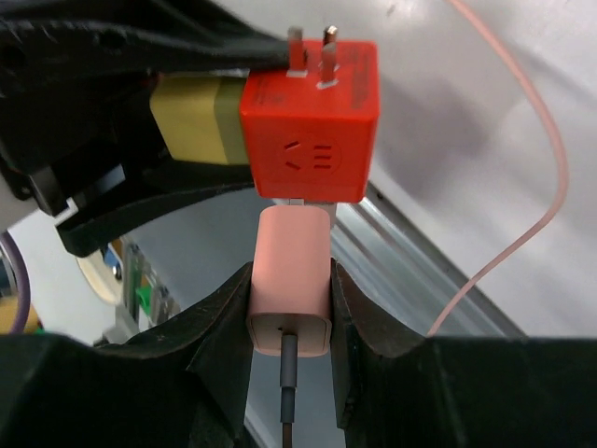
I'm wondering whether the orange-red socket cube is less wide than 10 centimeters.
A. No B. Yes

B

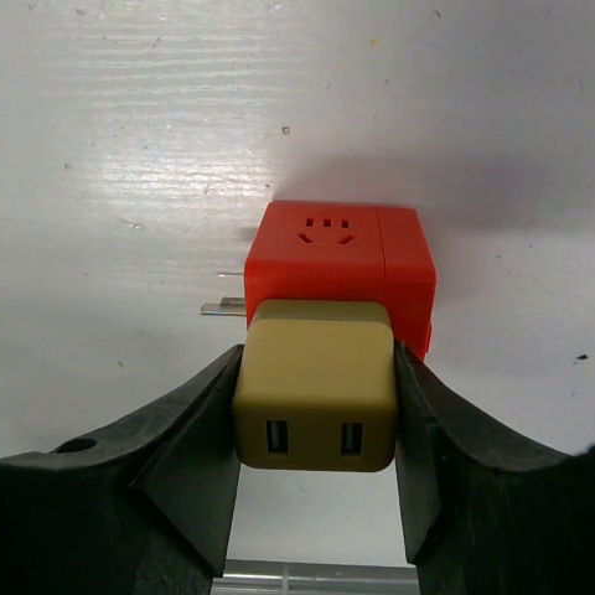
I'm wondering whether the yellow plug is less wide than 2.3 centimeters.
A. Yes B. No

B

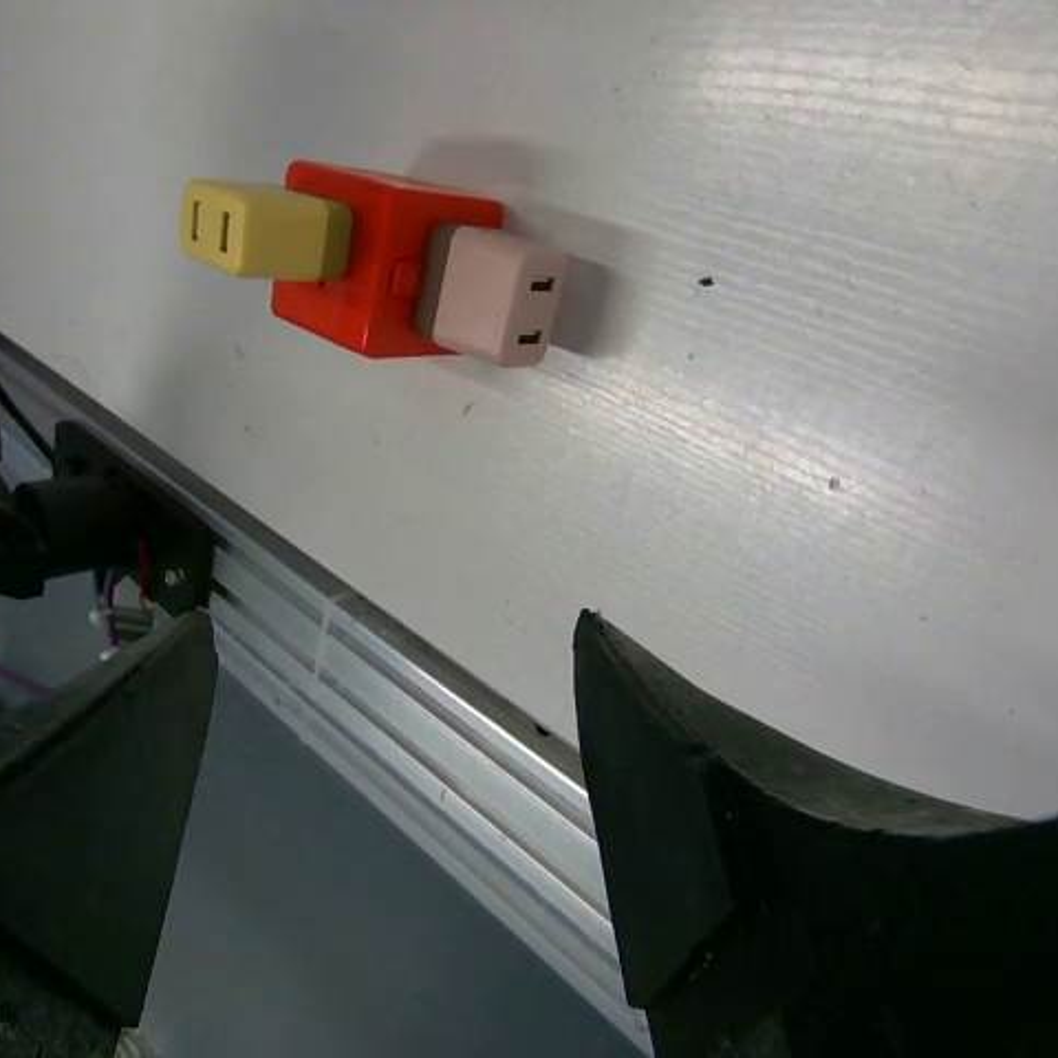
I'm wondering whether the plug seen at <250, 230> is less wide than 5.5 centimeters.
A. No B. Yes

B

